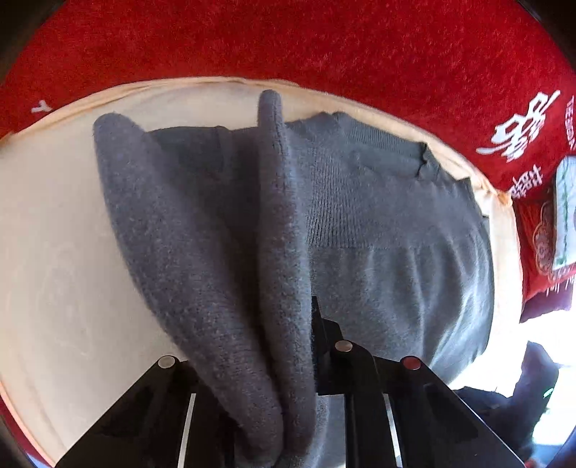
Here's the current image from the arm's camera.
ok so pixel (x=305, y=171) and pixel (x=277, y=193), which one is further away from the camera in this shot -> pixel (x=305, y=171)
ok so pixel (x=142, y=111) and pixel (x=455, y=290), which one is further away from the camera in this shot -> pixel (x=455, y=290)
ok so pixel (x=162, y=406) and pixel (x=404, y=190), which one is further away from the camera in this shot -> pixel (x=404, y=190)
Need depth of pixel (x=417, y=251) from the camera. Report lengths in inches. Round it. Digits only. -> 7
